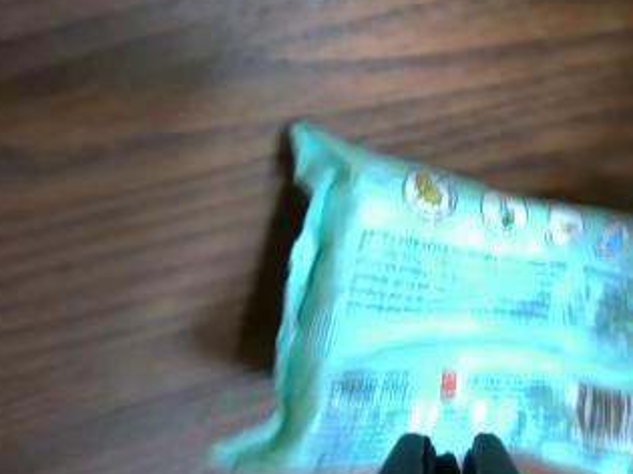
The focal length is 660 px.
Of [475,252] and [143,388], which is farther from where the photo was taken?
[143,388]

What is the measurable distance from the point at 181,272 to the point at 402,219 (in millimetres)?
56

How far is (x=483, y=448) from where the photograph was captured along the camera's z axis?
83 mm

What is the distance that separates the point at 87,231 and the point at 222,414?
55mm

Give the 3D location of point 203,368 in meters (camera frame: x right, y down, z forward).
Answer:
(-0.027, 0.032, 0.167)

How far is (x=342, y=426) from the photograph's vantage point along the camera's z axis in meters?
0.142

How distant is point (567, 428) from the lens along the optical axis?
6.31 inches

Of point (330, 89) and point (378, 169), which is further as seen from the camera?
point (330, 89)

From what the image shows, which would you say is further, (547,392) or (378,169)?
(547,392)

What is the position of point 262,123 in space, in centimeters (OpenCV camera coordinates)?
(-1.2, -2.6, 15.7)

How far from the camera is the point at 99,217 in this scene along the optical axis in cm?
15.4

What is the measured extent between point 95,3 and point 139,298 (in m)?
0.065

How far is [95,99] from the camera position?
0.149m

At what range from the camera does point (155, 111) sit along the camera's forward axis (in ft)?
0.498

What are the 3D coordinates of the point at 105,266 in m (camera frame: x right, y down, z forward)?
(-0.046, 0.007, 0.157)

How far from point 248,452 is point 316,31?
3.79 inches

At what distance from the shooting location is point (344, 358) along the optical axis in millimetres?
138

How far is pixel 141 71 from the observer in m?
0.149

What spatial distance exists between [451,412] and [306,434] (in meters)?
0.035

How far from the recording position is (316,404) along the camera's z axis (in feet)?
0.454

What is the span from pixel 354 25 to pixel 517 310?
0.078 m
